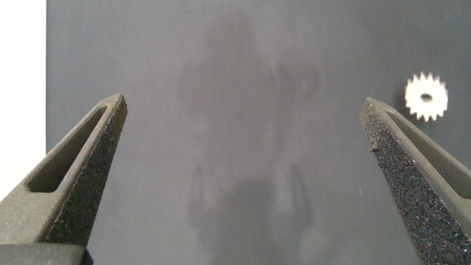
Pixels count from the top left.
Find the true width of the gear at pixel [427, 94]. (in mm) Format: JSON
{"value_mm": 43}
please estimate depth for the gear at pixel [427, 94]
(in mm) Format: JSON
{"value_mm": 312}
